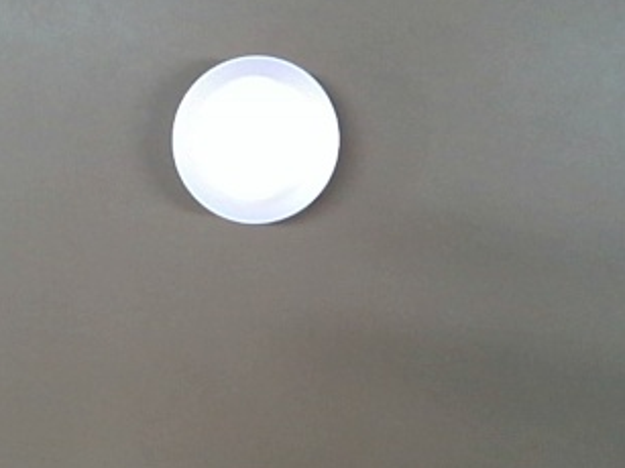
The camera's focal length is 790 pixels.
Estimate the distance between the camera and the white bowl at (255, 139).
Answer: Maybe 60.1 centimetres.
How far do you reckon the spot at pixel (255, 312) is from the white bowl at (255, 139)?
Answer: Close to 13.8 centimetres.
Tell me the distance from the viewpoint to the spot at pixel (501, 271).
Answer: Maybe 64.1 centimetres.
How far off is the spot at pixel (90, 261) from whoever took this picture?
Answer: 61.5 centimetres or so.
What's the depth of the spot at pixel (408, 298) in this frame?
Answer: I'd estimate 63.9 centimetres.
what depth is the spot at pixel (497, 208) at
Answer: Approximately 63.3 centimetres.
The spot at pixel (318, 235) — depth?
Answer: Looks like 62.6 centimetres.
